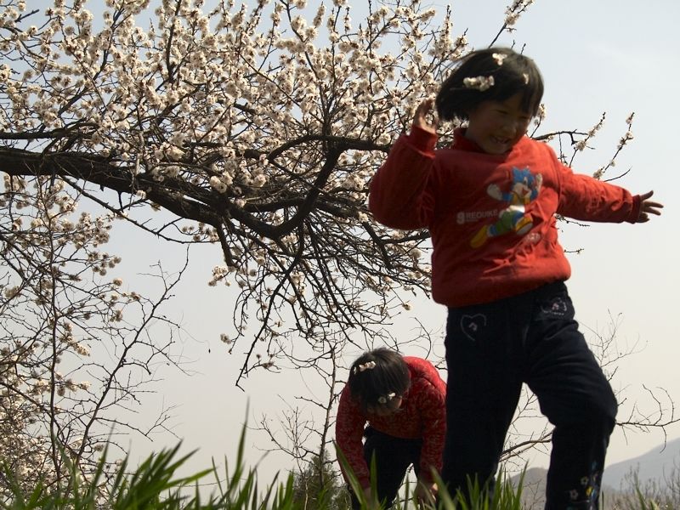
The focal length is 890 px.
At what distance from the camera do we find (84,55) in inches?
229

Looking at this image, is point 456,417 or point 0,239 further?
point 0,239

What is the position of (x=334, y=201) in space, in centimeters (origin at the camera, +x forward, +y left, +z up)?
(569, 4, 35)

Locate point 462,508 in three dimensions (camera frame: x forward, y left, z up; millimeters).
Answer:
(2250, -312, -644)

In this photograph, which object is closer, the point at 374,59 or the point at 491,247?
the point at 491,247

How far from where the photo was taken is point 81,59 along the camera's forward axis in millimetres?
5684

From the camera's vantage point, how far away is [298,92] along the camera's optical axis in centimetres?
570

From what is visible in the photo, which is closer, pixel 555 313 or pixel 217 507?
pixel 217 507

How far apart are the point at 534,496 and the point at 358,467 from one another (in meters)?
3.62

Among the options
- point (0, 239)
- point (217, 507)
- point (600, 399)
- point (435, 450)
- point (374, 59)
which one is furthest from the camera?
point (0, 239)

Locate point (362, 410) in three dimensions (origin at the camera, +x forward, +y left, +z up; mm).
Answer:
(3779, -96, -665)

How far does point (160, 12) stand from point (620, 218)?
415 centimetres

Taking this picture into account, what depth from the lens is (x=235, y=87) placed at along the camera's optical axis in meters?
5.48

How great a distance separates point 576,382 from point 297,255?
157 inches

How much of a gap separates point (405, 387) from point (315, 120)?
2285 mm

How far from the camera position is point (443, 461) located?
2.63 m

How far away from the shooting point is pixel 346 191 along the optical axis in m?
5.77

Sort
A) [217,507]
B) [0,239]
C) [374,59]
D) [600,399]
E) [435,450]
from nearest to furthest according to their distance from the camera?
[217,507]
[600,399]
[435,450]
[374,59]
[0,239]

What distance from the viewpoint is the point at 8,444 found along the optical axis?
6.56m

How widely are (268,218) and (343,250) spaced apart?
38.1 inches

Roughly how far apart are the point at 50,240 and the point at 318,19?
7.10ft

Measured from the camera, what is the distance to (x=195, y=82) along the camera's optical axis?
5961 mm

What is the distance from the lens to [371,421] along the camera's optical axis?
3922 millimetres
